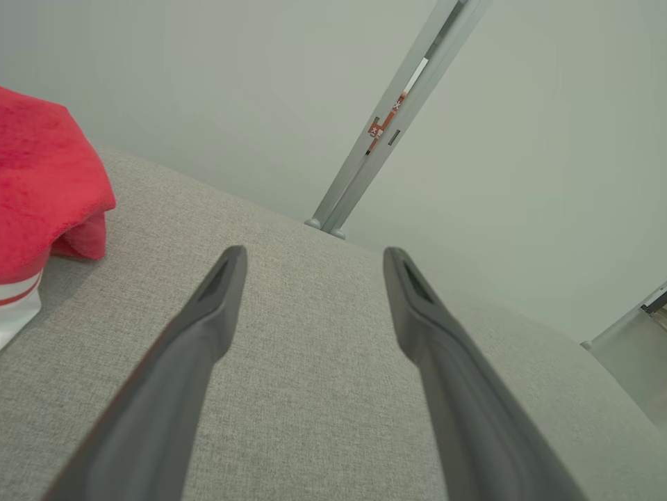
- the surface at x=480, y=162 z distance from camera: 0.75 metres
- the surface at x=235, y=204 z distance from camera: 0.41 metres
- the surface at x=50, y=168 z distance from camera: 0.19 metres
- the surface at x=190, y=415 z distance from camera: 0.07 metres
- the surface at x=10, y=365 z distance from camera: 0.16 metres
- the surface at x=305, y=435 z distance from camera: 0.22 metres
